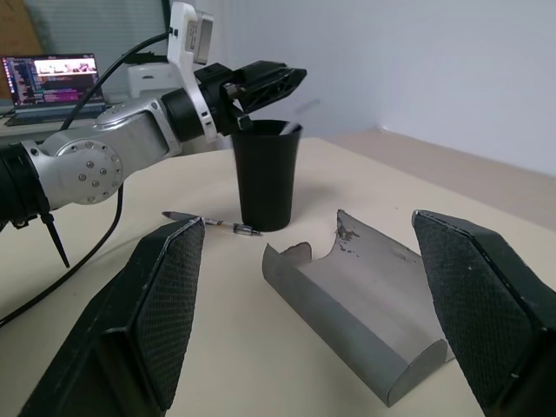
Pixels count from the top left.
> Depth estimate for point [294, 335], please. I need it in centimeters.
~26.0 cm
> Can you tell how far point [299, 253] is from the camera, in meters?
~0.336 m
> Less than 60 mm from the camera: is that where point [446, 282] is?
no
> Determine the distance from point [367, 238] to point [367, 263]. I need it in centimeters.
~2.4 cm
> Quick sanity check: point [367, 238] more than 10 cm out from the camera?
yes
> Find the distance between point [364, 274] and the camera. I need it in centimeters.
~32.4 cm
